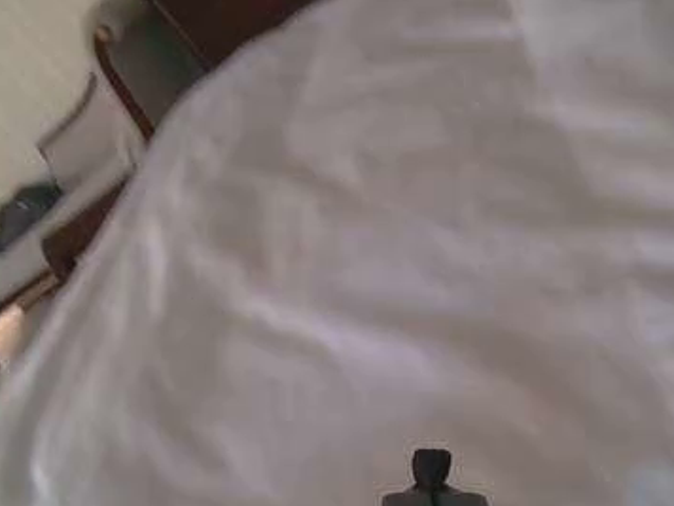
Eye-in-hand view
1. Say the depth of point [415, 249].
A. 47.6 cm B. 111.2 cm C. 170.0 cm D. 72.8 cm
A
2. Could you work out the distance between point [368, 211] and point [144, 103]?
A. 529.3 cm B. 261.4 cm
B
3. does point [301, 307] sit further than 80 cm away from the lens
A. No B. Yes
A
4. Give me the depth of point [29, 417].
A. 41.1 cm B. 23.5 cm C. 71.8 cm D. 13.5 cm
C
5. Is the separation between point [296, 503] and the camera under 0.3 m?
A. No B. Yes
A
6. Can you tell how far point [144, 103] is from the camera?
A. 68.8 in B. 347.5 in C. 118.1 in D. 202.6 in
C
